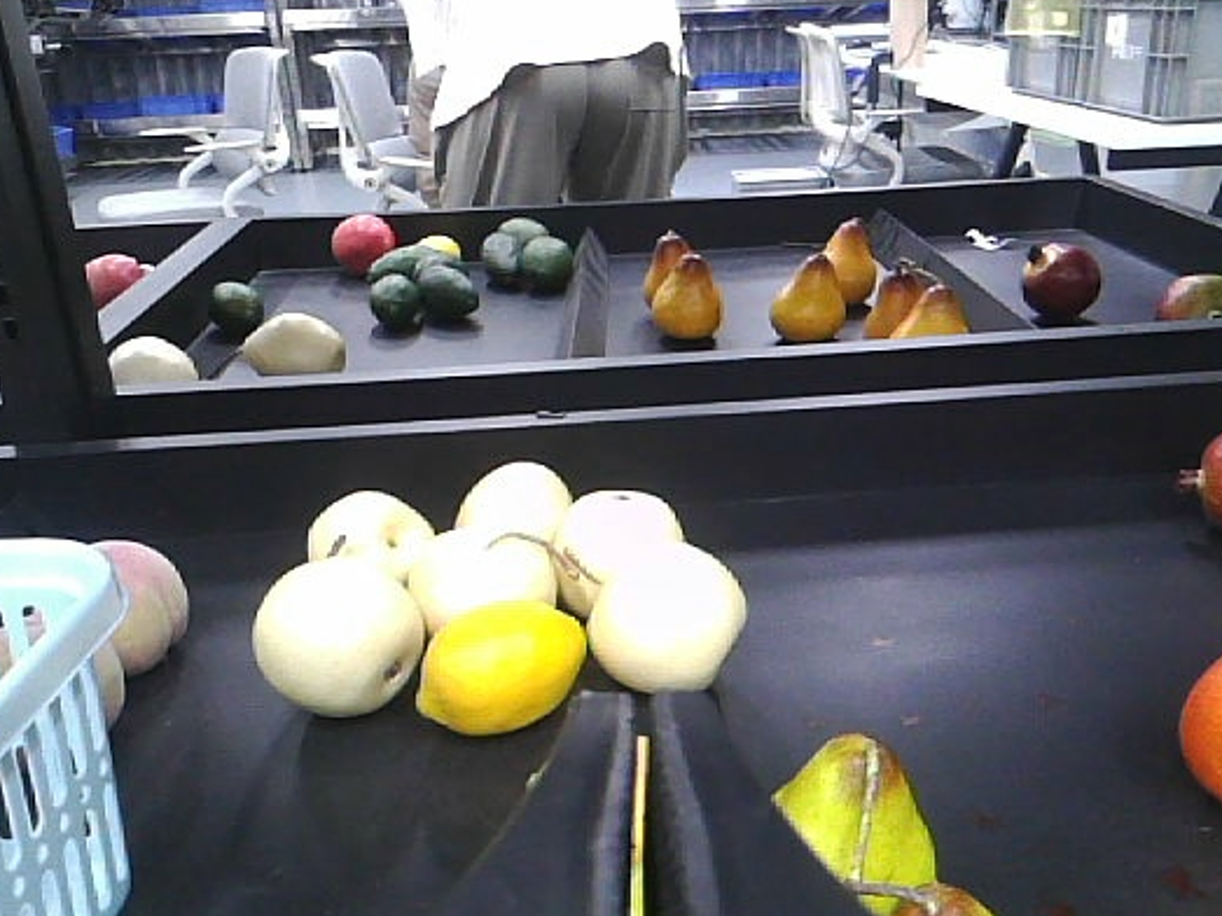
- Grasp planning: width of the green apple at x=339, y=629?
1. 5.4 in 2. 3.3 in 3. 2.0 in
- 2
